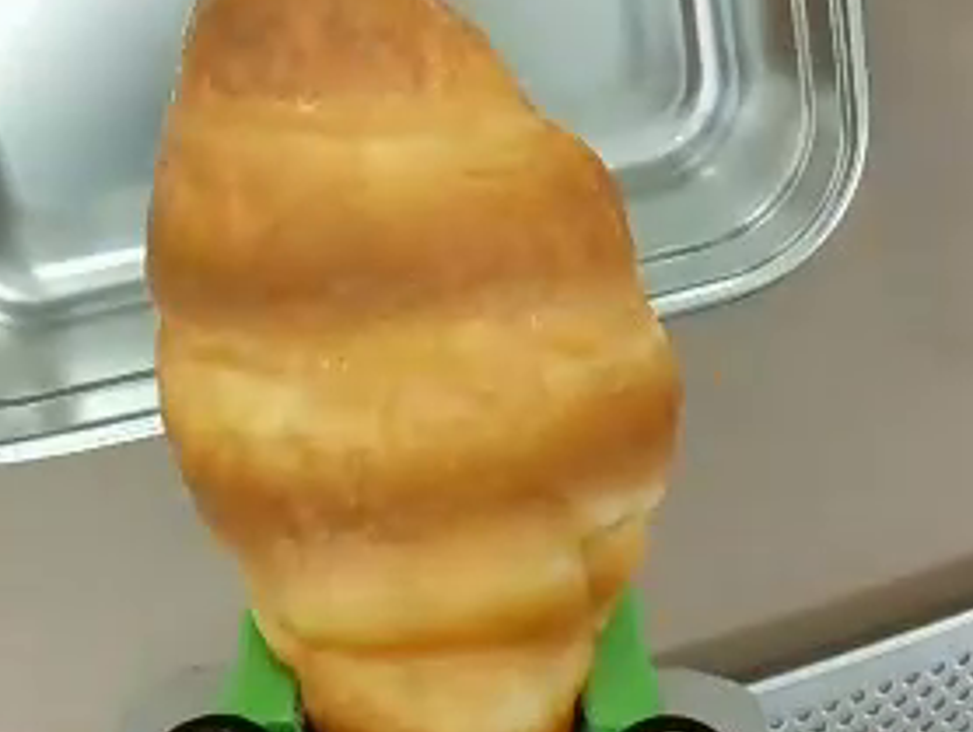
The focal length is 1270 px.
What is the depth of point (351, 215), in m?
0.10
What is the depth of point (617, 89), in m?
0.25
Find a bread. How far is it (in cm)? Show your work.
Location: (404, 394)
Edges: (205, 515), (676, 379)
Size in the image = sqrt((676 - 205)^2 + (515 - 379)^2) = 490 px
Physical size: about 4.4 cm
Distance from the camera = focal length * physical size / size in the image = 1270 * 4.4 / 490 = 11.4 cm
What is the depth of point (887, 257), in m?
0.28
